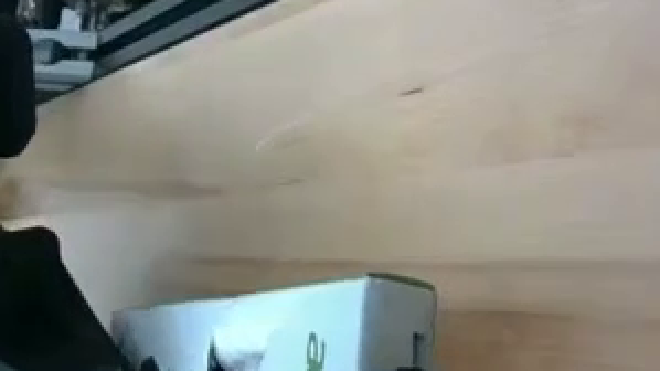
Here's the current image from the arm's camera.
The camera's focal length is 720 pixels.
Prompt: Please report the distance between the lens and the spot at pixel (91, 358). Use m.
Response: 0.138

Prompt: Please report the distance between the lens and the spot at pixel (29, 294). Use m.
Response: 0.149

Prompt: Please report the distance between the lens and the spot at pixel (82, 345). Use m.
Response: 0.141

